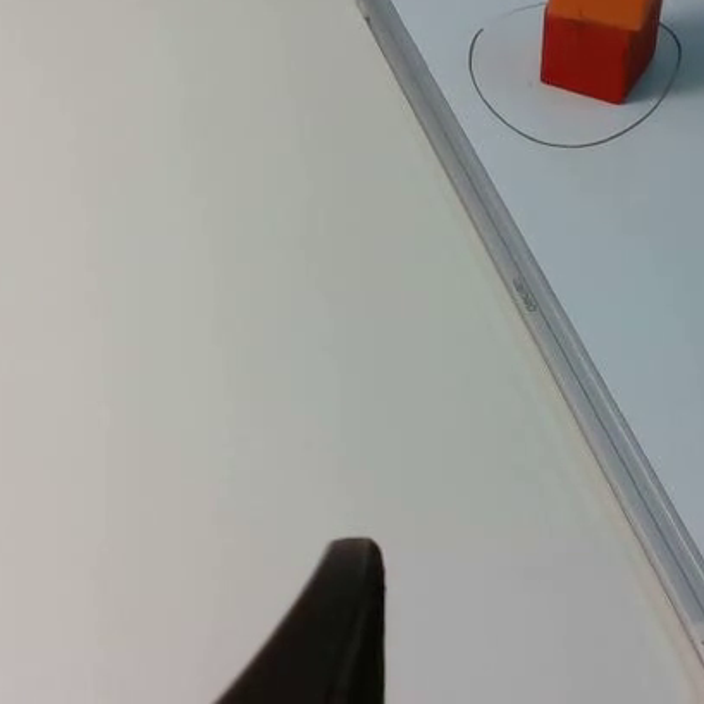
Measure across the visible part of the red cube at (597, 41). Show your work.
Physical size: about 6.7 cm
Opposite edges: (542, 36), (655, 47)
Size in the image = sqrt((655 - 542)^2 + (47 - 36)^2) = 114 px
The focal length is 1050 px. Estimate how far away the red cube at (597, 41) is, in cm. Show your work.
Depth = focal length * physical size / size in the image = 1050 * 6.7 / 114 = 61.7 cm
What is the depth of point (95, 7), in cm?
68.2
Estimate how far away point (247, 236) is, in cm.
54.3
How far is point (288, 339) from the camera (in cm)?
49.7
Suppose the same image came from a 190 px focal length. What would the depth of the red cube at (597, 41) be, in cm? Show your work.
Depth = focal length * physical size / size in the image = 190 * 6.7 / 114 = 11.2 cm
